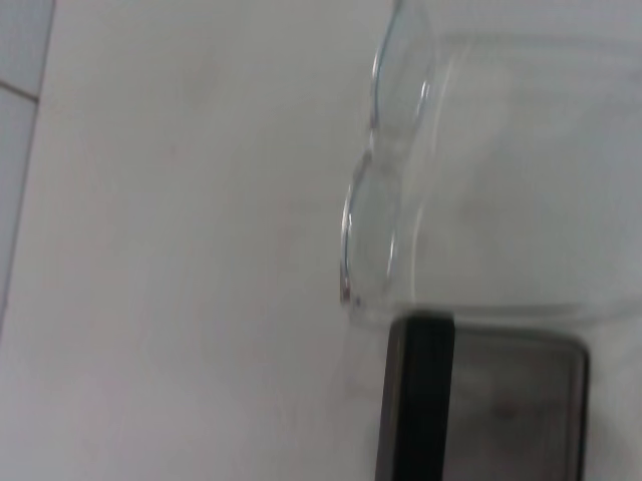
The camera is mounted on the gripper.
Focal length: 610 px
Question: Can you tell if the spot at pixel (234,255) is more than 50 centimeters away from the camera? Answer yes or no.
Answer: no

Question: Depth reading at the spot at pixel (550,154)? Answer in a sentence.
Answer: The distance from the camera to the spot at pixel (550,154) comes out to 27 centimeters.

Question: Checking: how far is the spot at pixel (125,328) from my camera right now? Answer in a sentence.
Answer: From where the picture was taken, the spot at pixel (125,328) is about 37 centimeters away.

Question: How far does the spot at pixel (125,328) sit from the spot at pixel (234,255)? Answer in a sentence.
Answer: The Euclidean distance from the spot at pixel (234,255) to the spot at pixel (125,328) measures 8 centimeters.

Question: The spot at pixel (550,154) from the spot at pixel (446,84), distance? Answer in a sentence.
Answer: The straight-line distance between the spot at pixel (550,154) and the spot at pixel (446,84) is 6 centimeters.

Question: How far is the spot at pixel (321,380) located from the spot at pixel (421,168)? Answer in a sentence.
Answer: The spot at pixel (321,380) and the spot at pixel (421,168) are 12 centimeters apart.

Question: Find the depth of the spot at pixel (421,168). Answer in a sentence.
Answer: The camera depth at the spot at pixel (421,168) is 30 centimeters.

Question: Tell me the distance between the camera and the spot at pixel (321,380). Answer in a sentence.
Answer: The spot at pixel (321,380) has a depth from the camera of 30 centimeters.

